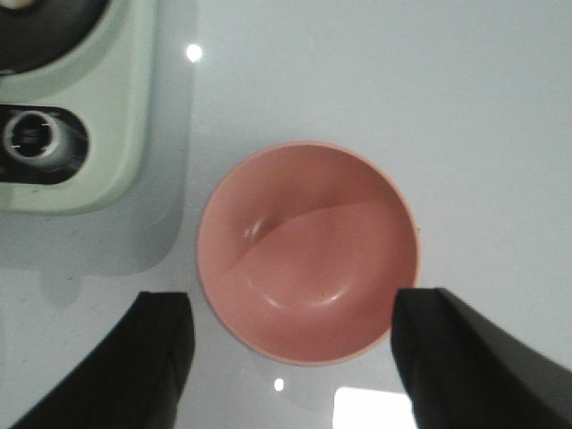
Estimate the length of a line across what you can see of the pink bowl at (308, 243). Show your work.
True size ≈ 13.1 cm
Edge pixels: (251, 346), (360, 158)
Apparent size = √((360 − 251)² + (346 − 158)²) = 217 px
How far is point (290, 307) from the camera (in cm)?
31.0
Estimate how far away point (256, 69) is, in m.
0.353
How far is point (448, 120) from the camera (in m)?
0.339
